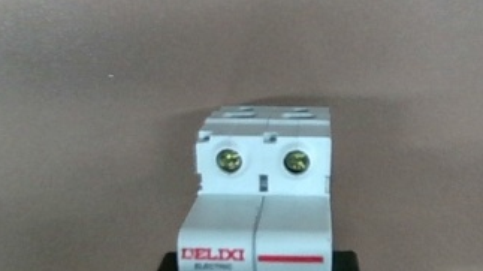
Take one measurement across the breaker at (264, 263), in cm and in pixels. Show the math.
Physical span ≈ 3.5 cm
Opposite edges: (178, 263), (331, 263)
Span in pixels = 331 − 178 = 153 px
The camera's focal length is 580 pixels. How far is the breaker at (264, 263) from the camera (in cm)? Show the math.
Distance from the camera = focal length × physical span / span in pixels = 580 × 3.5 / 153 = 13.3 cm
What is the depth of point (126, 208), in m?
0.202
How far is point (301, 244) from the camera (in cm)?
13.3
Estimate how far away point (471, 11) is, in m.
0.184
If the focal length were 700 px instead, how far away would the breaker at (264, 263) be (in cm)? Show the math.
Distance from the camera = focal length × physical span / span in pixels = 700 × 3.5 / 153 = 16.0 cm
